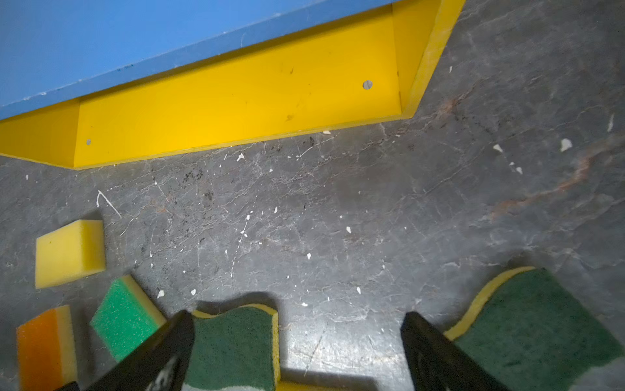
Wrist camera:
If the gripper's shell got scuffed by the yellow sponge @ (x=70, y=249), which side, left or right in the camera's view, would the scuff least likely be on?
Right
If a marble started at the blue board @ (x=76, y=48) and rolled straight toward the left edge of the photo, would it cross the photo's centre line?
No
